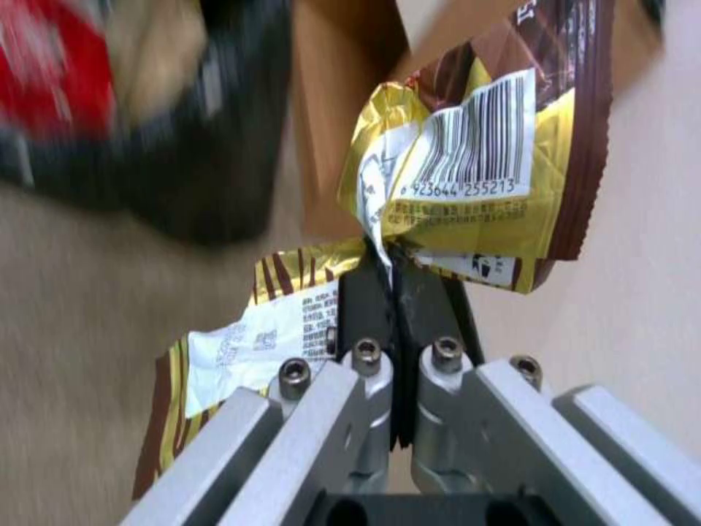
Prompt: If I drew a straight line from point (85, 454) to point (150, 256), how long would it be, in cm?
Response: 16.1

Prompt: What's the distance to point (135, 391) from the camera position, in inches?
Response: 13.5

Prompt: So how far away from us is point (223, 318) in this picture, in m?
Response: 0.434

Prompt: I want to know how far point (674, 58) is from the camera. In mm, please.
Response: 431

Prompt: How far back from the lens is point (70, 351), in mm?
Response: 326

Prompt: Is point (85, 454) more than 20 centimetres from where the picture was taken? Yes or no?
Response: yes

